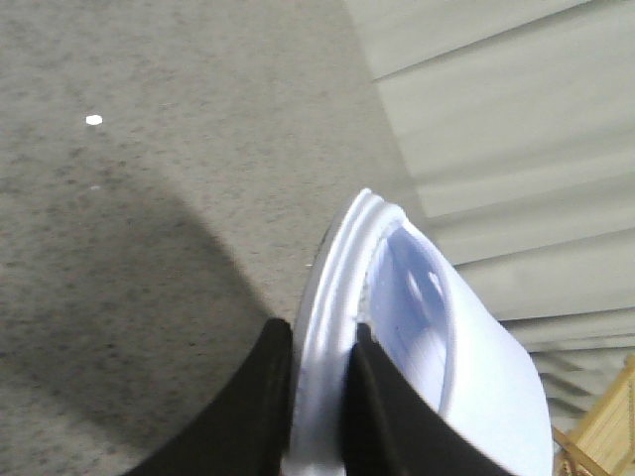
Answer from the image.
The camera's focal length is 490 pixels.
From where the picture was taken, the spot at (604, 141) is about 62.1cm away.
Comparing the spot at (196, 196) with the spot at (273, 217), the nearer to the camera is the spot at (196, 196).
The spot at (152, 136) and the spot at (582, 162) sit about 58.4cm from each other.
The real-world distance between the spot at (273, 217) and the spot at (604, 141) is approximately 49.9cm.
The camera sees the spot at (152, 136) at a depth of 23.3cm.
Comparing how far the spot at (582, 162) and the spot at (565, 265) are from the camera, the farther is the spot at (565, 265).
